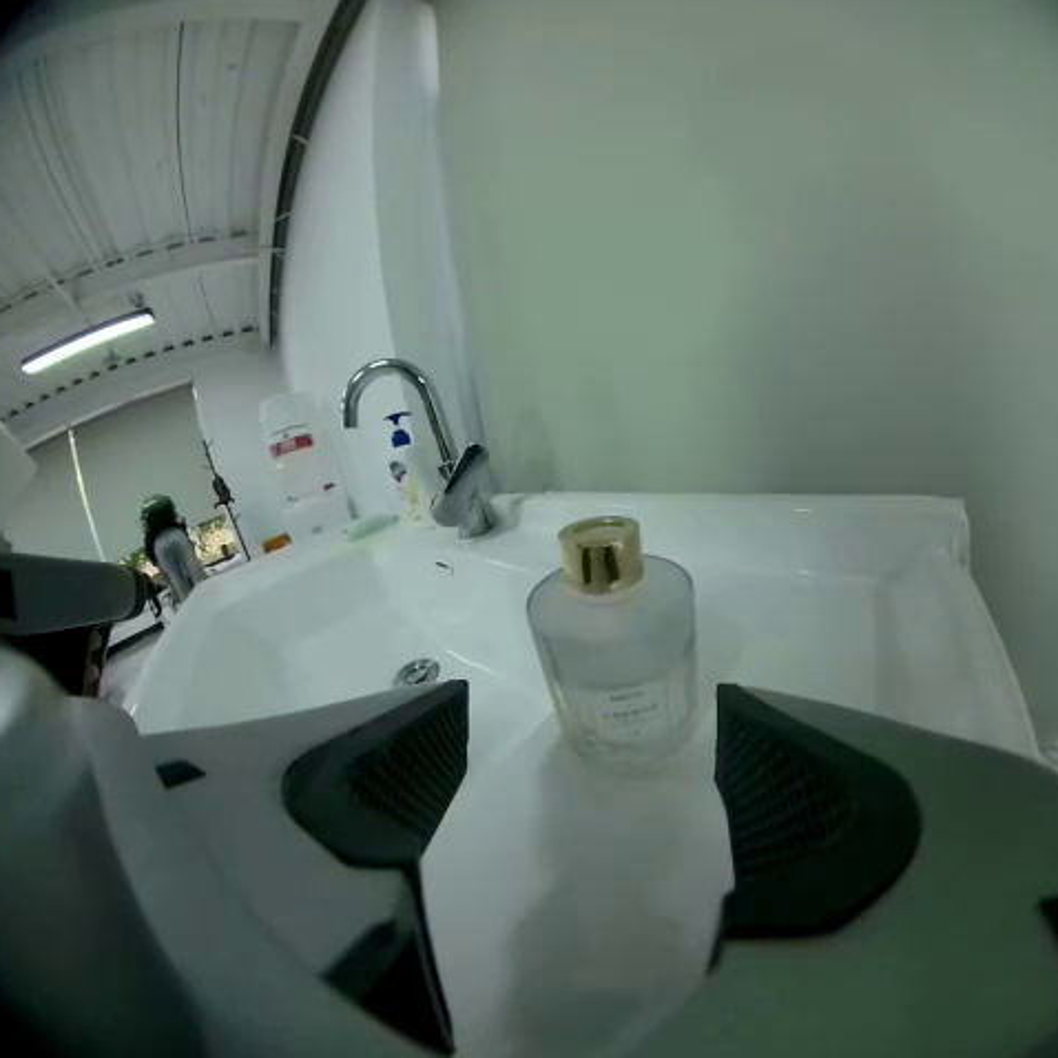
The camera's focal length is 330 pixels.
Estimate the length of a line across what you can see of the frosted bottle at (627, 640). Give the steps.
Actual size ≈ 5.8 cm
Edges: (534, 640), (696, 640)
Size in the image = 696 − 534 = 162 px
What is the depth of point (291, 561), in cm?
56.1
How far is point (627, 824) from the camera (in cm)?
10.3
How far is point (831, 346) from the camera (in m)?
0.262
